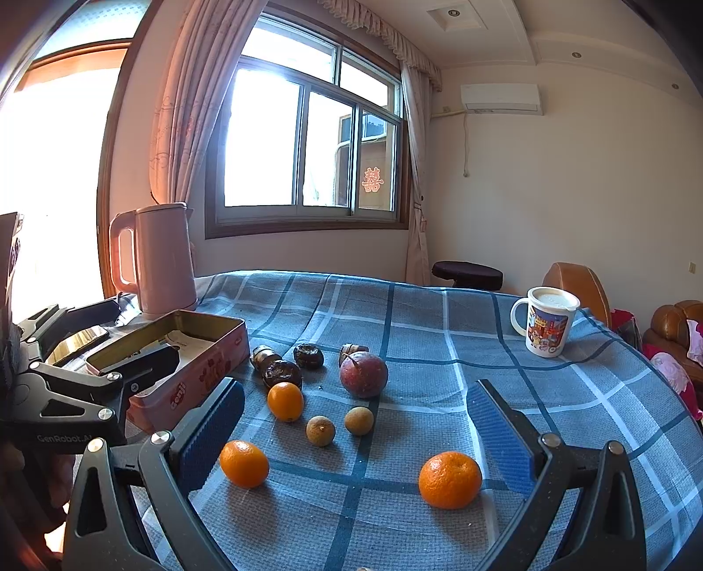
please estimate depth for the dark stool @ (467, 274)
=> Depth: 1948 mm.
Do you know how wide the large reddish-brown round fruit @ (362, 371) is?
=> I'd say 50 mm.
Of the white printed mug @ (552, 308) and the large reddish-brown round fruit @ (362, 371), which lies nearer to the camera?
=> The large reddish-brown round fruit.
